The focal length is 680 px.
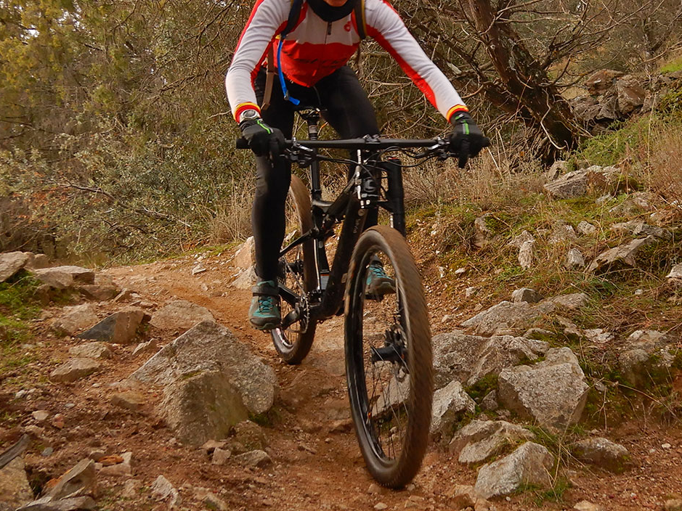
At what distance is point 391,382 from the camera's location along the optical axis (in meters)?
3.19

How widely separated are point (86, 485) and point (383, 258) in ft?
4.77

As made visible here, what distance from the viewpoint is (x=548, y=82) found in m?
7.65

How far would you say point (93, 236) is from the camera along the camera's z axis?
11837mm

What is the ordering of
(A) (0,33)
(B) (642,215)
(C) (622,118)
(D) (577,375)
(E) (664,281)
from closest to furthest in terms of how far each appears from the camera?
(D) (577,375), (E) (664,281), (B) (642,215), (C) (622,118), (A) (0,33)

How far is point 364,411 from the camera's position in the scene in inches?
131

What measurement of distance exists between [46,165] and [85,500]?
550 inches

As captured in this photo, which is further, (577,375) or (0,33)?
(0,33)

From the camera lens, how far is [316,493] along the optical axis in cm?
297

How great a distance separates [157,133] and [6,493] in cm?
997

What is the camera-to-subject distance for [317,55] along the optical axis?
12.6 ft

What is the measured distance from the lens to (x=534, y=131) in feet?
25.6

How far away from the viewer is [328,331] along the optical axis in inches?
199

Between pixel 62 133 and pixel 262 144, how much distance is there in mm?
14005

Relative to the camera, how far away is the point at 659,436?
303cm

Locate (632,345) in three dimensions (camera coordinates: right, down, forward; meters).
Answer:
(1.54, 0.47, 3.43)

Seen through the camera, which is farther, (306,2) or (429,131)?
(429,131)

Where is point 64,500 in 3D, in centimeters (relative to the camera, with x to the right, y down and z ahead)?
(-91, 83, 244)

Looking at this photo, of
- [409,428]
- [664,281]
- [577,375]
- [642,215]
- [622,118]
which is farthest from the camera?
[622,118]

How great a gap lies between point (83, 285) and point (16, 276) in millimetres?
457

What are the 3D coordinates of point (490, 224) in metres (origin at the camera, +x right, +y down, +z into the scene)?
(1.30, -0.27, 5.74)

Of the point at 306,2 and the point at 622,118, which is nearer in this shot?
the point at 306,2

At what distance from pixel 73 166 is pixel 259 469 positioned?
12989 mm
